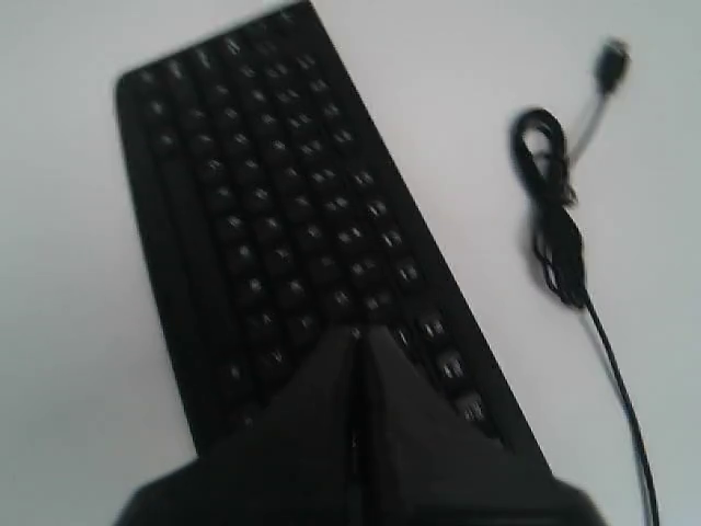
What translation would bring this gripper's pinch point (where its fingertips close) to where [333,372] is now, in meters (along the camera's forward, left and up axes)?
(-0.028, 0.004, 0.011)

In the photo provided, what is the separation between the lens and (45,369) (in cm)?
28.2

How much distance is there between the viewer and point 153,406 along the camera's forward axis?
268 mm

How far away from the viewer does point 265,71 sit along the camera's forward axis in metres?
0.327

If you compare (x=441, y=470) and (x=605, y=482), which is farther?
(x=605, y=482)

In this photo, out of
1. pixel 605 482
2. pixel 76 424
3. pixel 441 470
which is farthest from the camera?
pixel 76 424

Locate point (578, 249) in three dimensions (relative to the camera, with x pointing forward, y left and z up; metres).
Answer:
(0.276, -0.116, -0.004)

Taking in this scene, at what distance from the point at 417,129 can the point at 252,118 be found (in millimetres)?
98

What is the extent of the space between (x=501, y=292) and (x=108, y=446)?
0.684ft

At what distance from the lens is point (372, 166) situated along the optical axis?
0.960ft

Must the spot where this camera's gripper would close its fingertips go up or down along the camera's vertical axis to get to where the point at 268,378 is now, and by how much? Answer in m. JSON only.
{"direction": "down", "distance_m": 0.030}

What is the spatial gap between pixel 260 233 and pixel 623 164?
0.204m

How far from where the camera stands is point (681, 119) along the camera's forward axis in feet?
1.019

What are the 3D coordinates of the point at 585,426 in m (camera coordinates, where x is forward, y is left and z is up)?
(0.250, -0.108, -0.085)

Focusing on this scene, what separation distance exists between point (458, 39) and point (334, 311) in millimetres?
201

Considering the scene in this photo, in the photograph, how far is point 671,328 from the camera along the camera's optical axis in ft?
0.866

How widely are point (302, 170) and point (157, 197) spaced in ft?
0.275

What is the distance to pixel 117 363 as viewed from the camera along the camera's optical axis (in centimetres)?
27.9

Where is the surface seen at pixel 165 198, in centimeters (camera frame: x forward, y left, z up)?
(30.2, 10.2, 2.4)

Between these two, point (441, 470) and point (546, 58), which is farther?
point (546, 58)

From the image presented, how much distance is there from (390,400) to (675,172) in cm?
28.2

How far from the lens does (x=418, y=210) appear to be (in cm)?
27.8

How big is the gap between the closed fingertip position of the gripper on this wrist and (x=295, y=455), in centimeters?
5.6

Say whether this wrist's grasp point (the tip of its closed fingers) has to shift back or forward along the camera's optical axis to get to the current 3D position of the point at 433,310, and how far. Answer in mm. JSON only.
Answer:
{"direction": "forward", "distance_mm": 134}

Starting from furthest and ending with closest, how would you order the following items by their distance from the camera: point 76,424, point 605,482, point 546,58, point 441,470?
point 546,58 → point 76,424 → point 605,482 → point 441,470

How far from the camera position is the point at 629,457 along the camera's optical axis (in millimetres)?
243

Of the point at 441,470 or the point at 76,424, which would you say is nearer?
the point at 441,470
